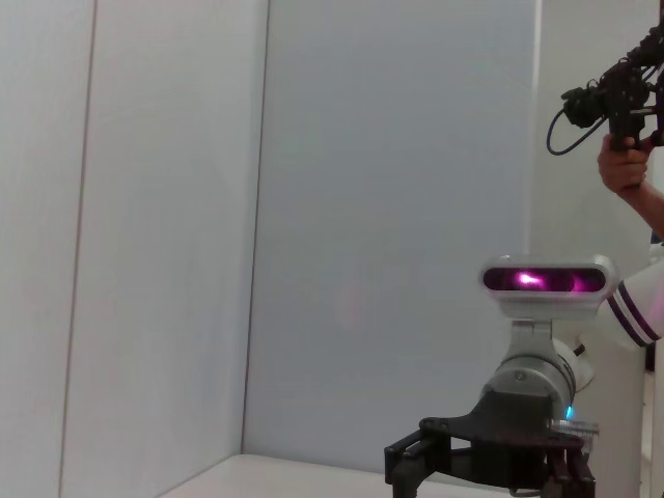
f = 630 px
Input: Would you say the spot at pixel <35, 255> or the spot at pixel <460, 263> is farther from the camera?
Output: The spot at pixel <460, 263>.
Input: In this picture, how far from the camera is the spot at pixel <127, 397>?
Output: 0.666 m.
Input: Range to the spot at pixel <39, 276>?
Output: 0.538 m.
